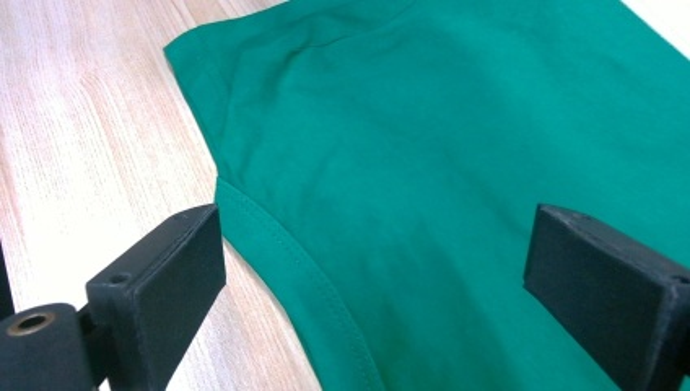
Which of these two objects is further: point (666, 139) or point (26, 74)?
point (26, 74)

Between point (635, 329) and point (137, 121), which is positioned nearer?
point (635, 329)

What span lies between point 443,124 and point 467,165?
24mm

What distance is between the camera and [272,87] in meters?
0.179

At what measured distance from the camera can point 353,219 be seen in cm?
15.1

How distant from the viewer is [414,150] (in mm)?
164

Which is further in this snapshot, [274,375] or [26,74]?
[26,74]

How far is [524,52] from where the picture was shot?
0.607ft

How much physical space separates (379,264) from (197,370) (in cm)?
7.9

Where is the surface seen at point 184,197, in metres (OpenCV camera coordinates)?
(-0.071, 0.001, 0.157)

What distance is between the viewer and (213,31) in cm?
19.3

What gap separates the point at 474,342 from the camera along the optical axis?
0.427 feet

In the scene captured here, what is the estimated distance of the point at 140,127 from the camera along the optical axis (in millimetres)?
172

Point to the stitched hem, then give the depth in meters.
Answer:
(283, 245), 0.147 meters

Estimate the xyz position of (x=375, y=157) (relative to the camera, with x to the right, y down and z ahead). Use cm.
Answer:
(1.4, -1.7, 16.3)

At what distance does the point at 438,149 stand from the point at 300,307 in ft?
0.304

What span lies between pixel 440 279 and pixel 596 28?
164 mm

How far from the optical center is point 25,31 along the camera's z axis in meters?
0.198
